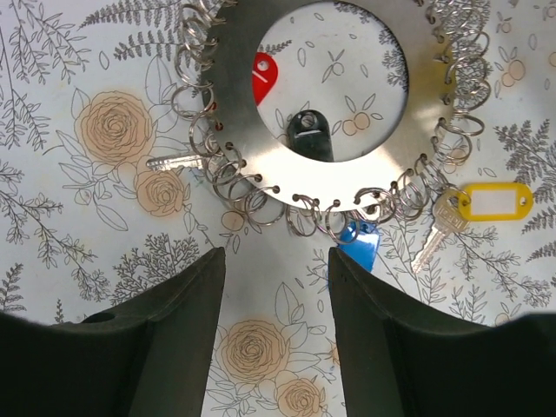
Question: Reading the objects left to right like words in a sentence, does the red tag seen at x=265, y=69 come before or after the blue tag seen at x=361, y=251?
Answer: before

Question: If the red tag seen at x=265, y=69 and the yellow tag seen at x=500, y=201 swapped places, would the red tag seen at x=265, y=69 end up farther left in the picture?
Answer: no

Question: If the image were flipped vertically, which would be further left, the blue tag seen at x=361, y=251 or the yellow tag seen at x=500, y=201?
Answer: the blue tag

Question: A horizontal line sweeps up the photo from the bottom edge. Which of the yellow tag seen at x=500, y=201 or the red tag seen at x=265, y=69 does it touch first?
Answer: the yellow tag

